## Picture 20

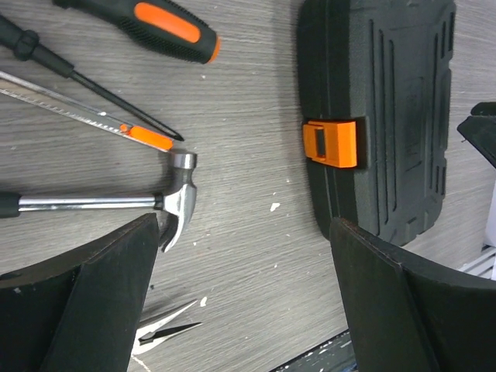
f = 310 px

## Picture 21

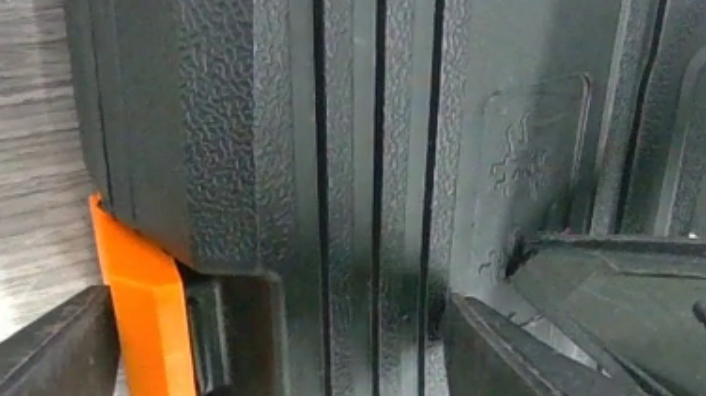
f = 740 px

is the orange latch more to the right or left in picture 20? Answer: right
